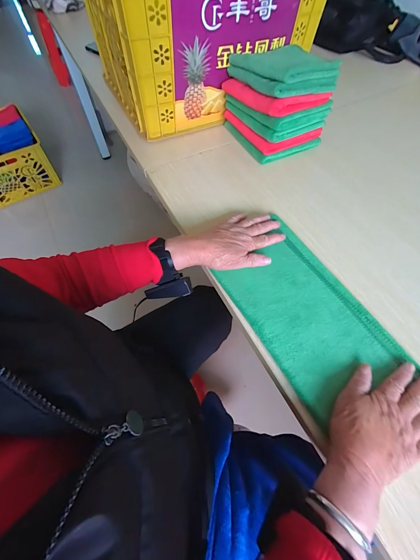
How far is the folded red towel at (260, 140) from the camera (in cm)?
59.1
